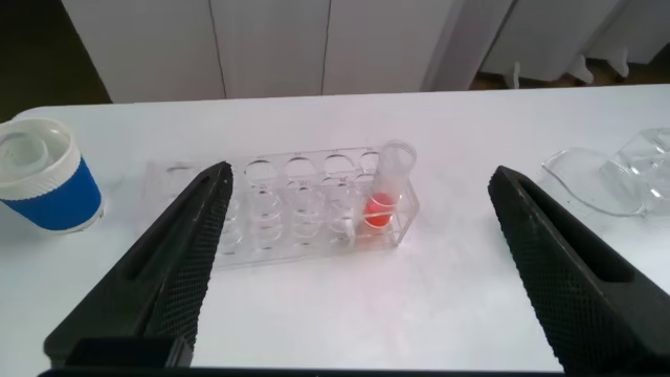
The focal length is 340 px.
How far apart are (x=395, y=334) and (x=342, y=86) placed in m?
1.173

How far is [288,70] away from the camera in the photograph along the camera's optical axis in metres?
1.320

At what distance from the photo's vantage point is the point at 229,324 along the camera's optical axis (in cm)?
29.7

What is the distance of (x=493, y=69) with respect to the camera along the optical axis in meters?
1.737

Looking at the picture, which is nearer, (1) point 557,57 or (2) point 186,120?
(2) point 186,120

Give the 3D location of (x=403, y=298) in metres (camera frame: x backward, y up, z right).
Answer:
(-0.325, -0.108, 0.072)

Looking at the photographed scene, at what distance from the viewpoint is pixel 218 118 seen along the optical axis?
0.446 m

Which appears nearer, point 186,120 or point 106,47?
point 186,120

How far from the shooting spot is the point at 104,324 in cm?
6.4

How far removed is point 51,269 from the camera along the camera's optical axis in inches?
12.21

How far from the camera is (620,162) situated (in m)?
0.428

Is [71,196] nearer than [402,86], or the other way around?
[71,196]

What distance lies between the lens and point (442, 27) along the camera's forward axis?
0.990 metres

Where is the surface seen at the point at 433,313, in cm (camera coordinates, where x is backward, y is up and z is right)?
(-31.9, -12.0, 9.9)

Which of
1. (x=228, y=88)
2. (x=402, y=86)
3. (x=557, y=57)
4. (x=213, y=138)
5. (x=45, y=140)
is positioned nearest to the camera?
(x=45, y=140)

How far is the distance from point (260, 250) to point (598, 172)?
13.08 inches

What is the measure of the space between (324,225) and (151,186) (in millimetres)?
156

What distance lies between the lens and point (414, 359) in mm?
294

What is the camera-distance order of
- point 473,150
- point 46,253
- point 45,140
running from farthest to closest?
point 473,150
point 46,253
point 45,140

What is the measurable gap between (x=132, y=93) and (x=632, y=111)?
4.101 feet

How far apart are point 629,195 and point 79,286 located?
0.500 metres

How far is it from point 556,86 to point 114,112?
6.805 feet

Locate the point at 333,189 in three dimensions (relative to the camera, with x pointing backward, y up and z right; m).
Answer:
(-0.310, -0.002, 0.004)
